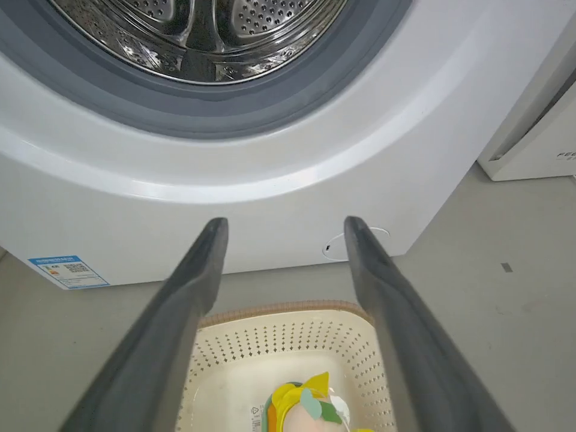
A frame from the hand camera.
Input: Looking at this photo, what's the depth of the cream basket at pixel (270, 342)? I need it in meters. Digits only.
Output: 0.433
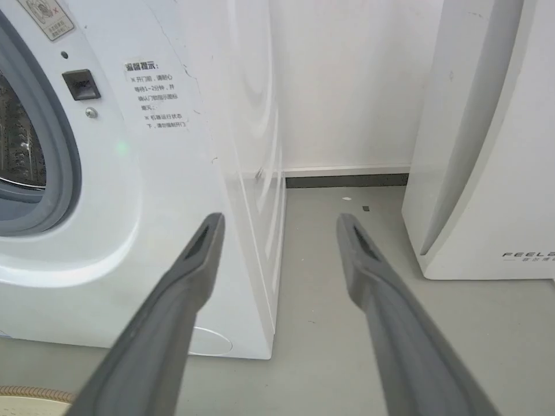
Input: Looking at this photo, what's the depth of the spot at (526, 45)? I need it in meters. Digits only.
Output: 0.290
